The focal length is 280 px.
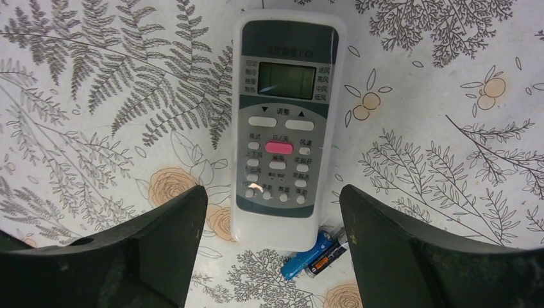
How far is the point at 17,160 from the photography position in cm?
19.1

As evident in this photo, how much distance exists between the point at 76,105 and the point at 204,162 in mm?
87

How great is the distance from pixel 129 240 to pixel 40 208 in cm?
18.4

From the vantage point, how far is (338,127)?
156 mm

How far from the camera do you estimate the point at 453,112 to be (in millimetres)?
146

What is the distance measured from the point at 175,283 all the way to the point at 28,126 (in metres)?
0.160

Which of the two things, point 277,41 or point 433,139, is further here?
point 433,139

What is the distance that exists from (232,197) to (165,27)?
101 millimetres

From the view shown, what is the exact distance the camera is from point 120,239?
0.076 meters

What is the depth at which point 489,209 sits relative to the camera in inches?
6.41

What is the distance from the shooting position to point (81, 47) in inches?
6.21

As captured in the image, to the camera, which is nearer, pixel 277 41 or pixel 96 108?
pixel 277 41

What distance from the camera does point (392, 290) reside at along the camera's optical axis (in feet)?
0.278

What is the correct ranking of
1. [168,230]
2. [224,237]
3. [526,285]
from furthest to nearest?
[224,237]
[168,230]
[526,285]

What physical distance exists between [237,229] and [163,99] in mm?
89

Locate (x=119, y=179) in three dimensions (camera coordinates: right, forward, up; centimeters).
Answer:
(-10.5, 18.6, -1.5)

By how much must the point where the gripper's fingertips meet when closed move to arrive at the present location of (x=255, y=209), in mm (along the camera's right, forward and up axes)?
(-11, 13, -12)

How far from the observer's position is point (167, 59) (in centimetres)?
15.4

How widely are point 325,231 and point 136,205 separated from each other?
0.130 metres

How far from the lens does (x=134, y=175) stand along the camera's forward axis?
184 millimetres

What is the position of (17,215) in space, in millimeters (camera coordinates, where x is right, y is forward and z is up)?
(-195, 209, -45)

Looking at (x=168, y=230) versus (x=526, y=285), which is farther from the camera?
(x=168, y=230)

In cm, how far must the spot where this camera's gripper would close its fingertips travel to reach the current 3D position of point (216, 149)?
4.6

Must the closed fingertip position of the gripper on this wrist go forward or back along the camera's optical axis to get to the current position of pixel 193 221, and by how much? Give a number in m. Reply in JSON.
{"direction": "back", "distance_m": 0.023}

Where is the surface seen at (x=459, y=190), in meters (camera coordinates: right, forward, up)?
(0.108, 0.161, -0.019)

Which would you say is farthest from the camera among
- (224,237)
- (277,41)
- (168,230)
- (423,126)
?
(224,237)

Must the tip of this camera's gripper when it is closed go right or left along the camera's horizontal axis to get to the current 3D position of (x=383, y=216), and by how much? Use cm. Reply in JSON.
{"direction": "right", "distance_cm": 3.9}
